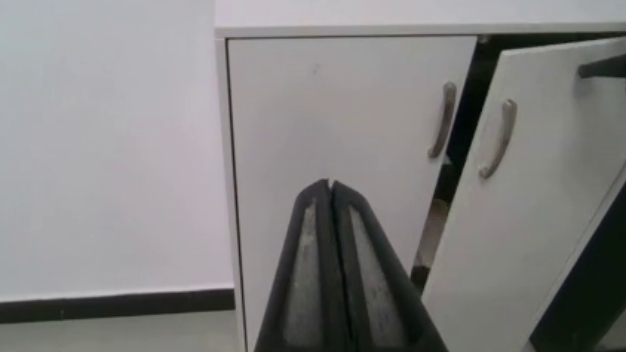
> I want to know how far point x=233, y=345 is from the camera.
1.04 metres
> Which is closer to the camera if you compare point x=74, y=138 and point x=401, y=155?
point x=401, y=155
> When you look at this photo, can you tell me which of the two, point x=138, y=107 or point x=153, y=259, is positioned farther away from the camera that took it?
point x=153, y=259
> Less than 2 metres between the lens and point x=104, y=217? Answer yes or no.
yes
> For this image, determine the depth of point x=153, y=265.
1.00 metres
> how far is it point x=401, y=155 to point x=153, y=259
0.64 metres
